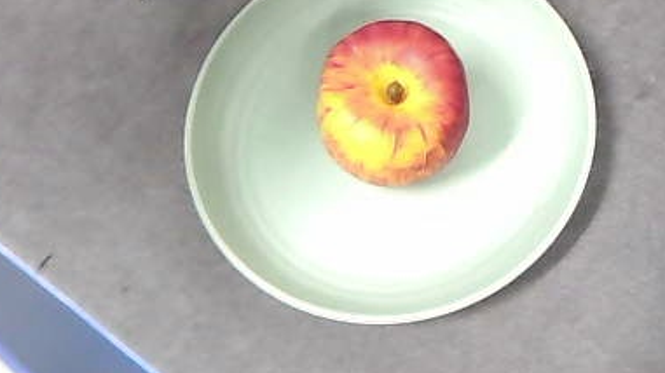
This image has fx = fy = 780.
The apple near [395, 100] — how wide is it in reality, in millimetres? 66 millimetres
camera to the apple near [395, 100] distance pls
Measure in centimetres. 34.5 centimetres
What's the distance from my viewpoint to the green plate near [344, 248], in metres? 0.388 metres
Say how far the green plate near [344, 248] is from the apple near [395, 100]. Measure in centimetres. 8.1 centimetres
